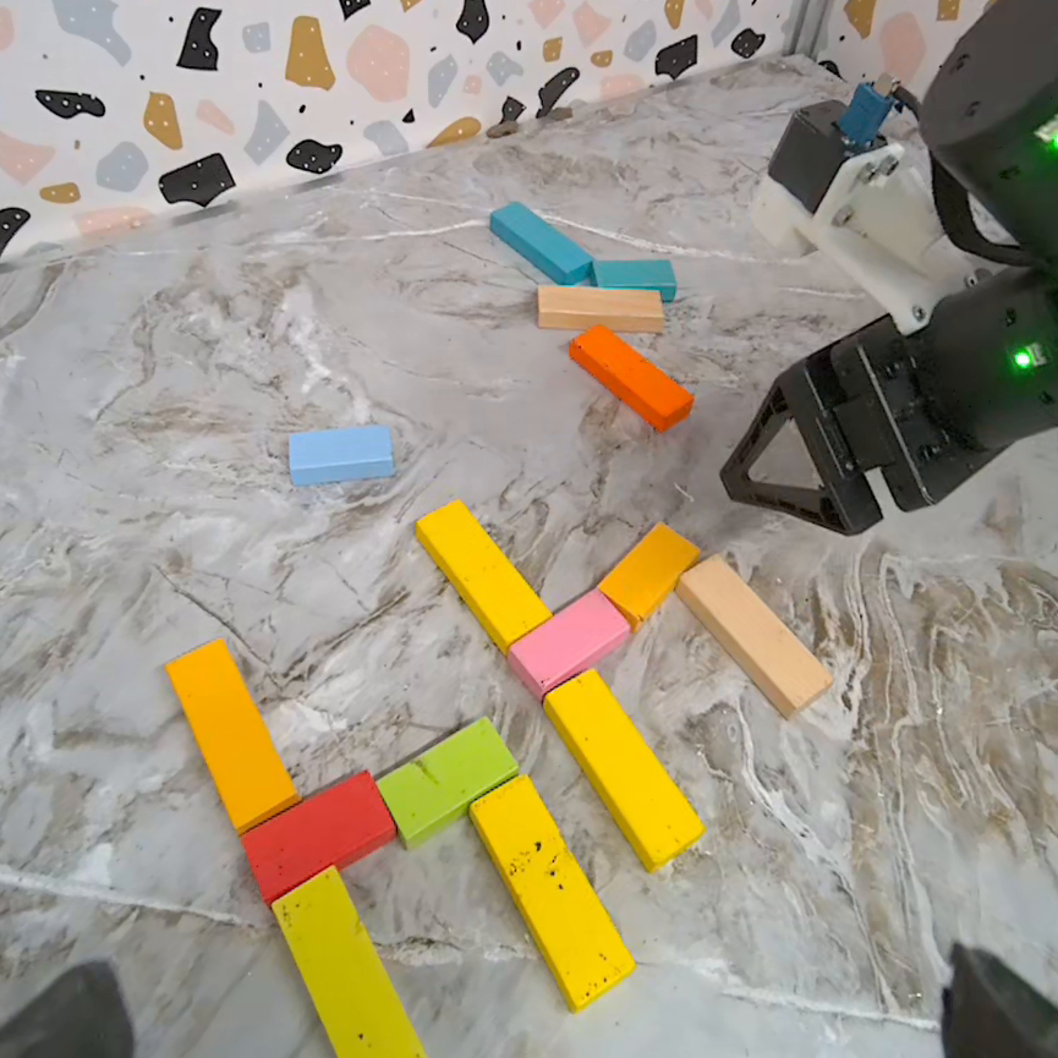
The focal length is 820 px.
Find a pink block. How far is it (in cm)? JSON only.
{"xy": [565, 647], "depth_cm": 41.6}
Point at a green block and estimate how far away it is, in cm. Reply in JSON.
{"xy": [427, 790], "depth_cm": 37.2}
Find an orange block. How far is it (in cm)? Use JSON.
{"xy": [606, 357], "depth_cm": 54.6}
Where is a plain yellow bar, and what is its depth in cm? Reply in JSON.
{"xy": [656, 816], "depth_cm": 37.1}
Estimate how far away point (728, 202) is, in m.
0.69
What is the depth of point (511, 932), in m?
0.35
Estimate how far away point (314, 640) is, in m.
0.42
